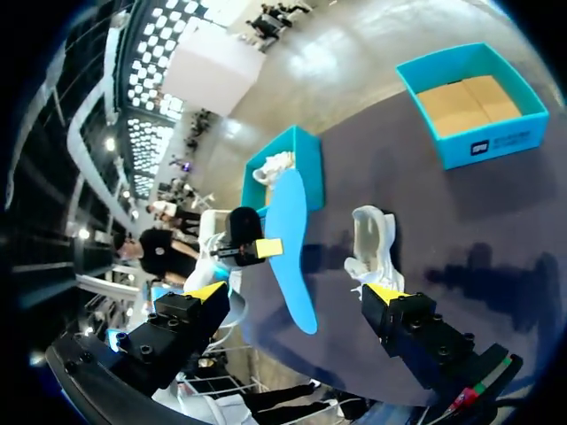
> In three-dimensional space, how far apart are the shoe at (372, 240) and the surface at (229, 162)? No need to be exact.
From the shoe at (372, 240) to the surface at (229, 162) it is 4.2 metres.
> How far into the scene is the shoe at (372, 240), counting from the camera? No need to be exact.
The z-distance from the camera to the shoe at (372, 240) is 0.5 metres.
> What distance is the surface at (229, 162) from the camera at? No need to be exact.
As far as I can tell, the surface at (229, 162) is 4.1 metres from the camera.
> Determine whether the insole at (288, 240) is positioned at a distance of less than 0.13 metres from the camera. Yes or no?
No.
